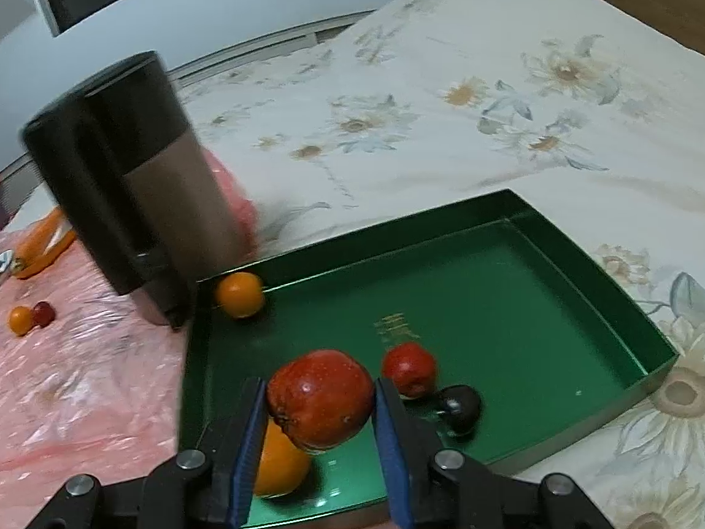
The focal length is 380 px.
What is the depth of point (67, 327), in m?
0.370
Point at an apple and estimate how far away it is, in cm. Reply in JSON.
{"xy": [321, 397], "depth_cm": 10.4}
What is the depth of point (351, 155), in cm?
47.0
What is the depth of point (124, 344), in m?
0.327
